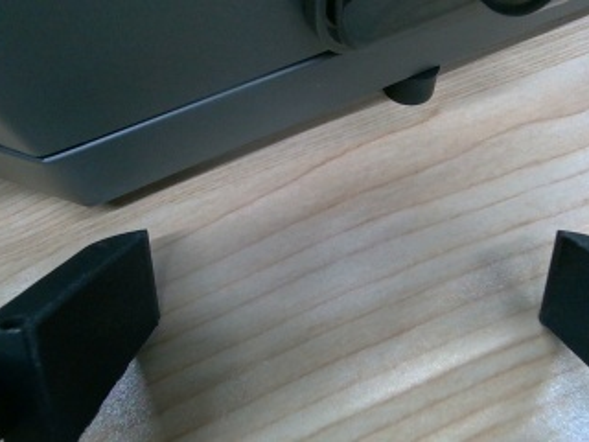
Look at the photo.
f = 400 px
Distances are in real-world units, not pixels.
How far would I have to move to get from pixel (319, 175) to pixel (523, 151) in a straight line? -> Around 7.4 cm, point to point.
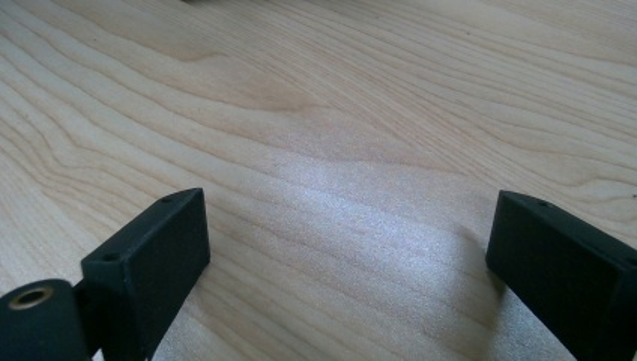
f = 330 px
How far would I have to move to get from pixel (353, 346) to pixel (586, 199) in a straight line? -> Around 11.3 cm, point to point.
